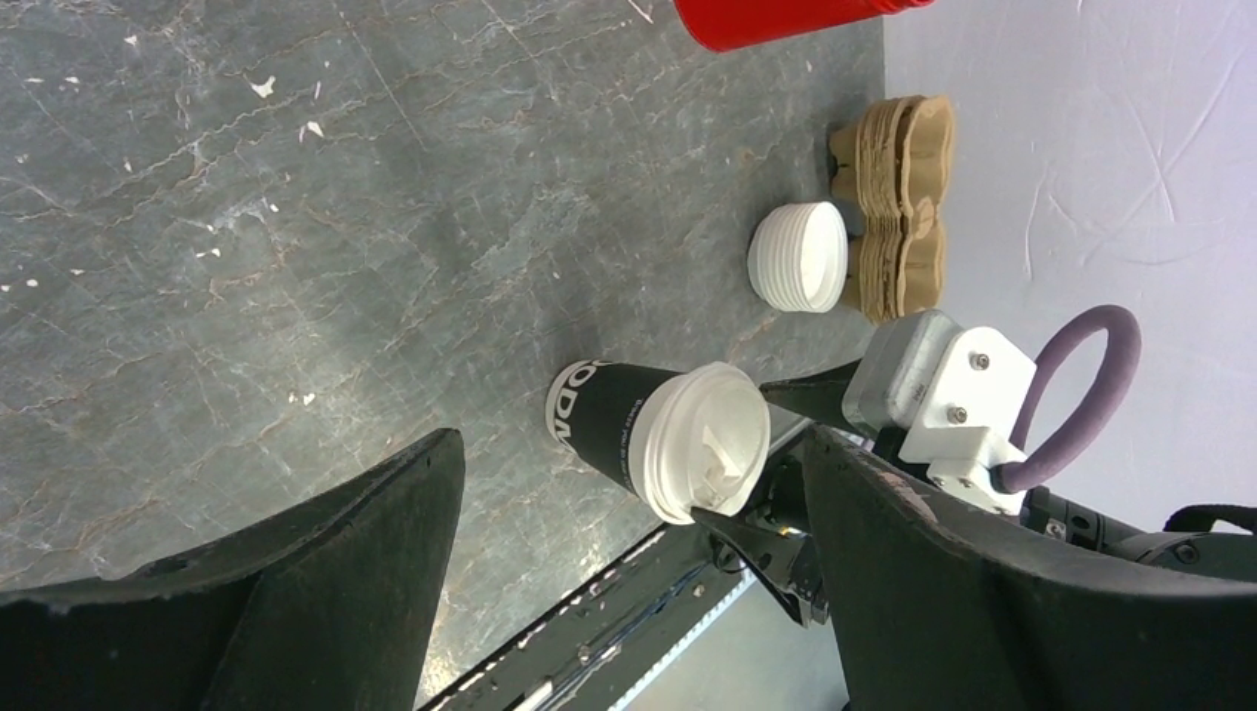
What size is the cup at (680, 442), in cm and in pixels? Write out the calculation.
Physical size ≈ 13.4 cm
Endpoints: (557, 441), (768, 443)
Size in the image = sqrt((768 - 557)^2 + (443 - 441)^2) = 211 px
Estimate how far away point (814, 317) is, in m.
0.642
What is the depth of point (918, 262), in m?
0.652
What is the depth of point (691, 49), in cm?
46.4
